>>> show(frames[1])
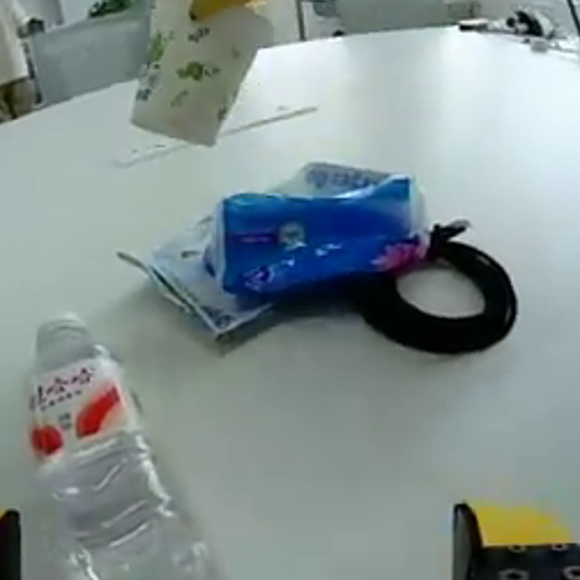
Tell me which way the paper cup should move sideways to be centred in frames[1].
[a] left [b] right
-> b
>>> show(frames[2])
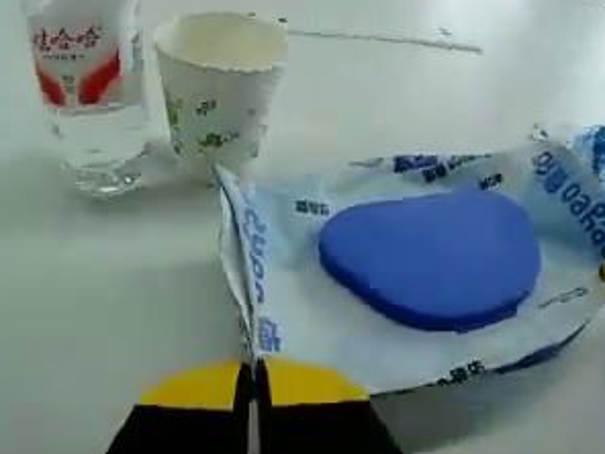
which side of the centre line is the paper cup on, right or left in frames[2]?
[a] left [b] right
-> a
